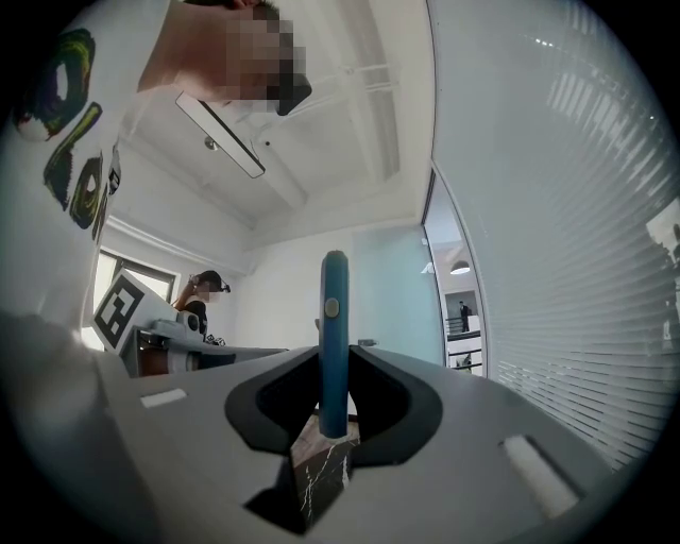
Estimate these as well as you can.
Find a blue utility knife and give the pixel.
(334, 341)
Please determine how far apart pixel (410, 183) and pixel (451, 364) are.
2.46 m.
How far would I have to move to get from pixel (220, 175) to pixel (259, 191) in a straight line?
0.72 m.
